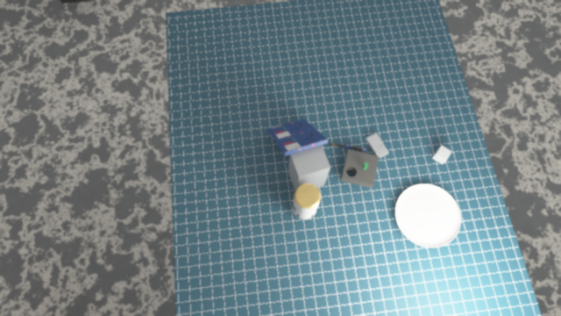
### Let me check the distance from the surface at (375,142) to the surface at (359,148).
50mm.

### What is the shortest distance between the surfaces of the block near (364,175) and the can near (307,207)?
97mm.

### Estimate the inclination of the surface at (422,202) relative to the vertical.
90°.

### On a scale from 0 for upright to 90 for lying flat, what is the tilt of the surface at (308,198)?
90°.

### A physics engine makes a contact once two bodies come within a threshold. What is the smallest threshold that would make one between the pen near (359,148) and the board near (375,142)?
15mm.

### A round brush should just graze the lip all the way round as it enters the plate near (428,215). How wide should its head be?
173mm.

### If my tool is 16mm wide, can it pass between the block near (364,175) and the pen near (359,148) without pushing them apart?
No.

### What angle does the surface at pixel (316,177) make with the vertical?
0°.

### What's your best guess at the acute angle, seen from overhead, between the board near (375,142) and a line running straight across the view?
64°.

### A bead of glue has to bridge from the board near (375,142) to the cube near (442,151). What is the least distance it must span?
127mm.

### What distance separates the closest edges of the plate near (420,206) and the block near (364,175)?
76mm.

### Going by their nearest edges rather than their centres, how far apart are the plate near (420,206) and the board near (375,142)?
116mm.

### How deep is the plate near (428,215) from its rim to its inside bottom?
12mm.

